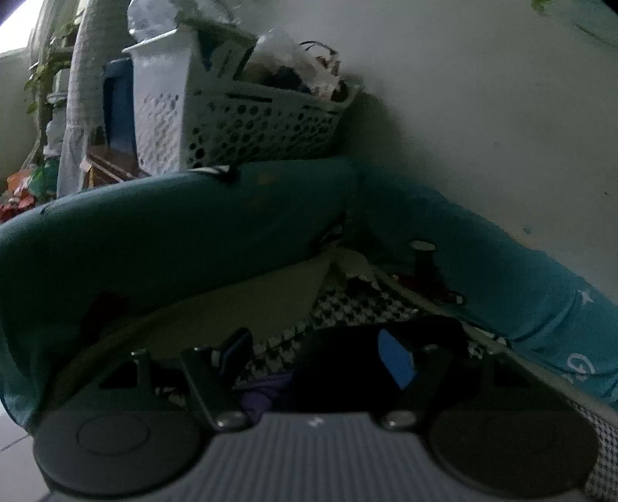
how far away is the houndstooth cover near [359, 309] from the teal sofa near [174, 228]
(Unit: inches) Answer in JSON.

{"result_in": 11.0}

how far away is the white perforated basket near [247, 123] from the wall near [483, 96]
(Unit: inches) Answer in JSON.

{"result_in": 17.7}

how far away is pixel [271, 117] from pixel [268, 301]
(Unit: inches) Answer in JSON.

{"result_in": 11.0}

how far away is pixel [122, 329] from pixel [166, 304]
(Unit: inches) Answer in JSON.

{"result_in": 2.3}

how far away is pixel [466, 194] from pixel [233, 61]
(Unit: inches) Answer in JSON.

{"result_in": 18.6}

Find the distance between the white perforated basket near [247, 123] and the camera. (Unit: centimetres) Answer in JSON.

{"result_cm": 37.9}

